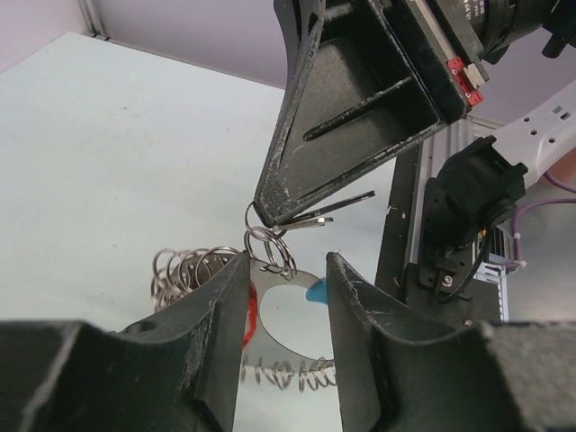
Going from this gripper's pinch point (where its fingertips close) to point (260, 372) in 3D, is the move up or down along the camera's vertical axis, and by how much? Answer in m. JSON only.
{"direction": "down", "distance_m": 0.143}

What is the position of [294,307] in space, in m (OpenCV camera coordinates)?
(0.004, 0.105, 0.416)

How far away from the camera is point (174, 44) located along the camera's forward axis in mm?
762

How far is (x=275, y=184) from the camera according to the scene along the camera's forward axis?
0.133 metres

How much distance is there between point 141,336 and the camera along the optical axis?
2.66 inches

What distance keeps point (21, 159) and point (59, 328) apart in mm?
603

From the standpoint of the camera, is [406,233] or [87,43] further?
[87,43]

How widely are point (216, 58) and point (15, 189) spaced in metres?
0.468

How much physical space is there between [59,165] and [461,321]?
22.99 inches

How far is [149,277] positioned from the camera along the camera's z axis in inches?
16.42

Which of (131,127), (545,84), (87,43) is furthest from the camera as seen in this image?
(87,43)

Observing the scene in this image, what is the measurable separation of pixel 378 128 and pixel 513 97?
65.6 centimetres

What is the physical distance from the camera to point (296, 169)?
0.446 feet

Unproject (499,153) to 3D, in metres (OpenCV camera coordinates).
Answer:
(0.225, -0.071, 0.377)

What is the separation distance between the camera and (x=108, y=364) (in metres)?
0.041

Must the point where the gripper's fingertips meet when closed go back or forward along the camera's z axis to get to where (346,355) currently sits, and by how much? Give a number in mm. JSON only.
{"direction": "back", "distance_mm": 58}

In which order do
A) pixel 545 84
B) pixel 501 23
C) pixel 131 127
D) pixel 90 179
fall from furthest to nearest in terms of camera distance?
pixel 545 84
pixel 131 127
pixel 90 179
pixel 501 23

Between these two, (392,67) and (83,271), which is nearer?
(392,67)

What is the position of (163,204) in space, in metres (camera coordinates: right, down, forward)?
(-0.176, -0.019, 0.484)

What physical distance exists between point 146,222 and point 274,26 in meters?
0.456

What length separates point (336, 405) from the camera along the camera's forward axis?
35.8 cm

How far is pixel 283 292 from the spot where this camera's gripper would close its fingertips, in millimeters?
286

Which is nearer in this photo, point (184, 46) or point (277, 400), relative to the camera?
point (277, 400)

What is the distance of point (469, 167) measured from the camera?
1.277 feet

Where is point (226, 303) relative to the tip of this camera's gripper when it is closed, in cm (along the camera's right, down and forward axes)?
(-1.5, 0.5, -5.6)

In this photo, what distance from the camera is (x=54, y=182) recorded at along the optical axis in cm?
48.7

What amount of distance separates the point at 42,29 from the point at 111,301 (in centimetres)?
59.3
